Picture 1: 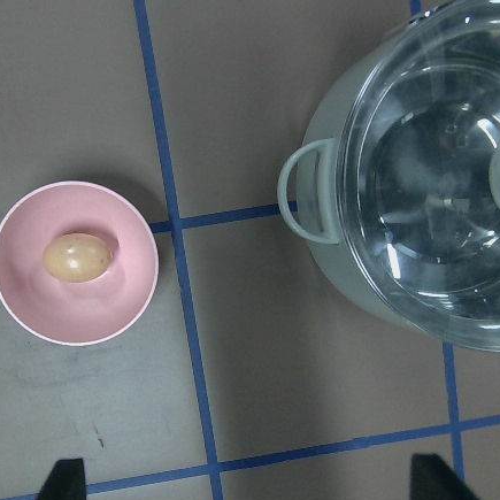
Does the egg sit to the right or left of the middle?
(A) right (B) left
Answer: B
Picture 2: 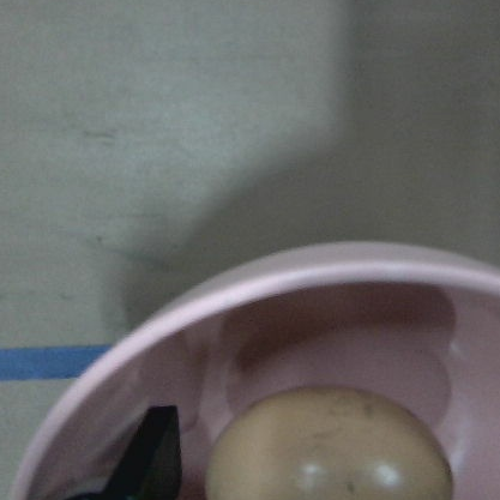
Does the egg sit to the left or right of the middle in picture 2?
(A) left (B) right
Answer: B
